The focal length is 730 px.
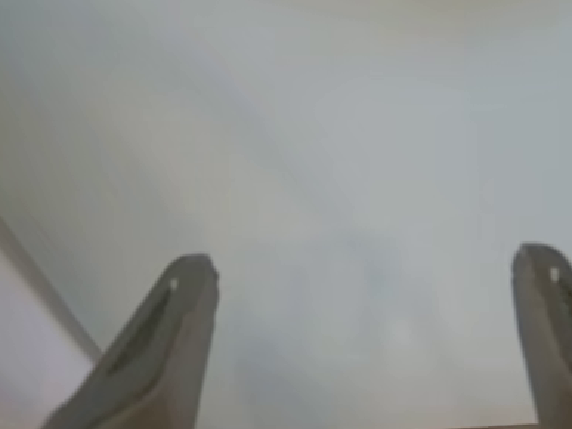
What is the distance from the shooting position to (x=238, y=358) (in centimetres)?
36.0

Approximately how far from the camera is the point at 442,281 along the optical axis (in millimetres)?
302

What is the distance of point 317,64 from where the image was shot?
216 millimetres

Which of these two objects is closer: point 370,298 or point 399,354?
point 370,298

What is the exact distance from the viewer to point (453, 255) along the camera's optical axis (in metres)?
0.287

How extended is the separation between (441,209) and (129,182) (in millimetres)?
114

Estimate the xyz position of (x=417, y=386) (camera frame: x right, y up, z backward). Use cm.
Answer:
(7.0, -9.1, -37.8)

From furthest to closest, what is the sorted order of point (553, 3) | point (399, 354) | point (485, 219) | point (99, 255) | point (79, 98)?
point (399, 354) → point (99, 255) → point (485, 219) → point (79, 98) → point (553, 3)

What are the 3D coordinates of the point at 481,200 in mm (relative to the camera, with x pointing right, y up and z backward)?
(73, 5, -261)

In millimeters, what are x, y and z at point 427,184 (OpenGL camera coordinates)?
(52, 10, -255)

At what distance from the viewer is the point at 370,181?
0.836 feet

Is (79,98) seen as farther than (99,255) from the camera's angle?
No

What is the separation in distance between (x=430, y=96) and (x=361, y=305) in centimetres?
12.4

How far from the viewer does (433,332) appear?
334 mm

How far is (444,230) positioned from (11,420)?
28.8 cm

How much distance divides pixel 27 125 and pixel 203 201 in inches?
2.54

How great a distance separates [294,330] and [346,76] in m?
0.154

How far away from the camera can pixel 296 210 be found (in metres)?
0.270

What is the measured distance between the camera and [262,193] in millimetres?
263

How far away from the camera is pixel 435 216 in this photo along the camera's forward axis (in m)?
0.269

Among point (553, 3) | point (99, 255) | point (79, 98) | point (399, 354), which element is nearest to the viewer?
point (553, 3)

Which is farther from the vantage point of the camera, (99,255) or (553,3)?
(99,255)

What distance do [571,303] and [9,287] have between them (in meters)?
0.279
